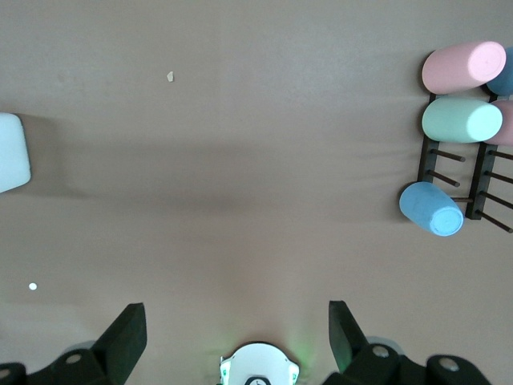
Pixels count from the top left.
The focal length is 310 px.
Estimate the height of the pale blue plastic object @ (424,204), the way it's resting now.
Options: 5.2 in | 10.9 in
5.2 in

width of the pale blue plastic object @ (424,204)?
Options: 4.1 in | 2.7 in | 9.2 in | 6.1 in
2.7 in

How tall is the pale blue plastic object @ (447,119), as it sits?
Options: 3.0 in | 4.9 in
4.9 in

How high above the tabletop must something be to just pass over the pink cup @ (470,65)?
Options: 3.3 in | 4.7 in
4.7 in

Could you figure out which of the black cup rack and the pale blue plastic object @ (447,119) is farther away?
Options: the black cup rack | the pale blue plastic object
the black cup rack

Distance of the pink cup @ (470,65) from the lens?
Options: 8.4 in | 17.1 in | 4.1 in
17.1 in

